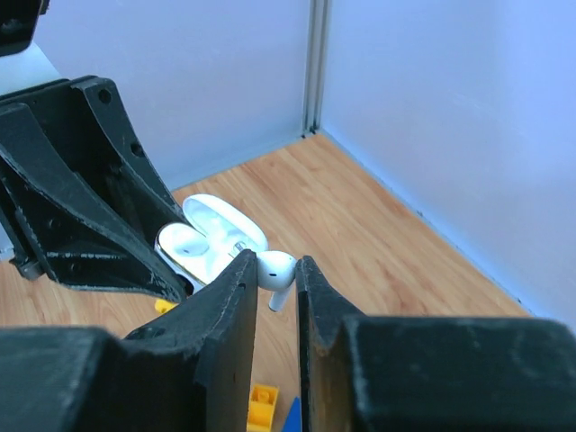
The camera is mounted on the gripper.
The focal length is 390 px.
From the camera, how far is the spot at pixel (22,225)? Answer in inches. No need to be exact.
It's about 8 in away.

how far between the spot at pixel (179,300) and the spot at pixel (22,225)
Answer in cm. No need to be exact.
~9 cm

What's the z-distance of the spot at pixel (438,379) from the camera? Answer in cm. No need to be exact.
Around 3 cm.

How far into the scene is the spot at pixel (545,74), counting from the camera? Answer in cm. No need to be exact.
About 46 cm.

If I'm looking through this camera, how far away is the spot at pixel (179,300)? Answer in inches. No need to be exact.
About 8 in from the camera.

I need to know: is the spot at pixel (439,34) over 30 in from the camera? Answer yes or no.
no

